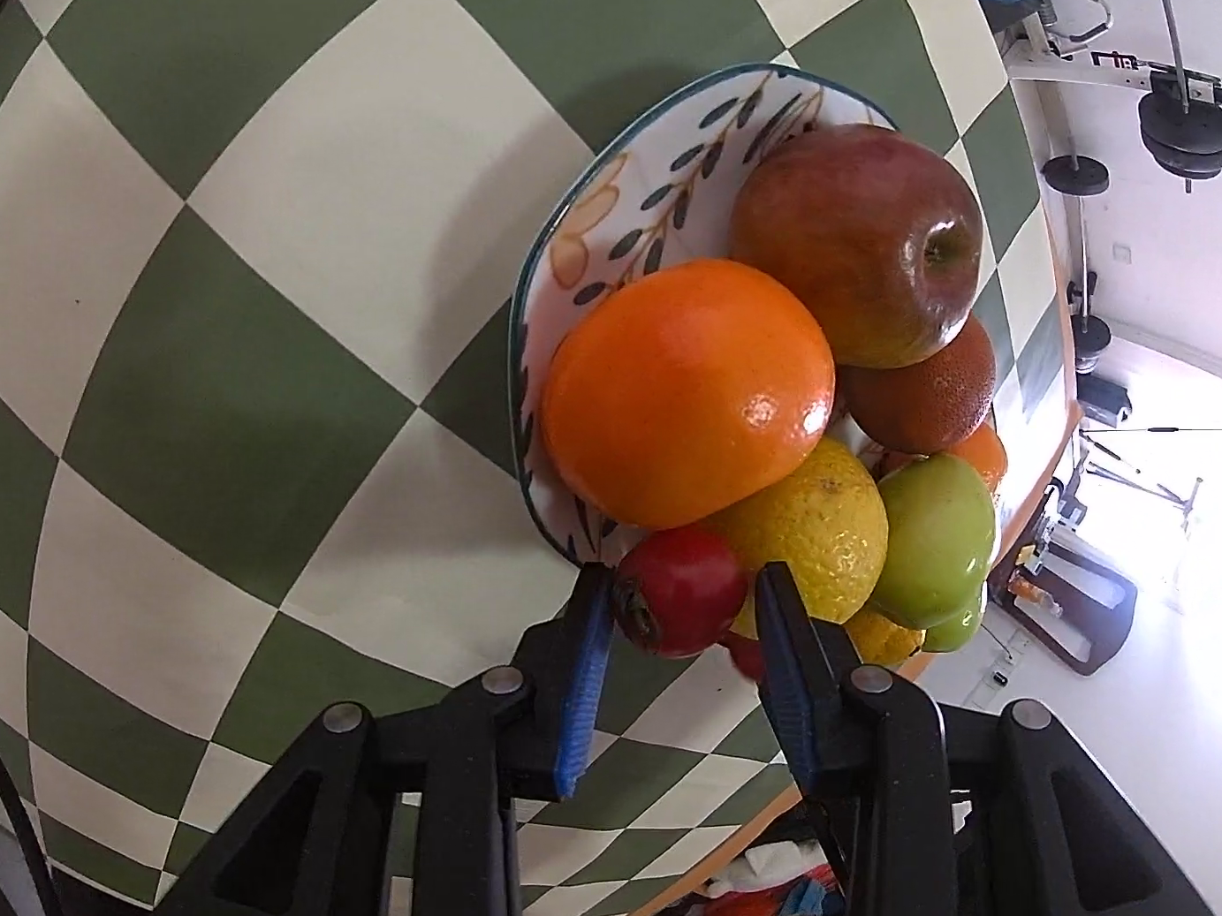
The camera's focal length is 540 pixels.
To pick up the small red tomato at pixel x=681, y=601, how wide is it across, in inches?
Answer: 1.1 in
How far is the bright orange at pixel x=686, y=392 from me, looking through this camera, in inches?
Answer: 3.6 in
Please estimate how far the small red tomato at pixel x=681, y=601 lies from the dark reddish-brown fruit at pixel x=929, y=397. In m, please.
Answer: 0.096 m
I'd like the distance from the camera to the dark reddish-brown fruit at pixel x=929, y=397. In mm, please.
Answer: 149 mm
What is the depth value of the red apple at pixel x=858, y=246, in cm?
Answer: 10.2 cm
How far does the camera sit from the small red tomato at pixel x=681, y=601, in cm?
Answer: 10.6 cm
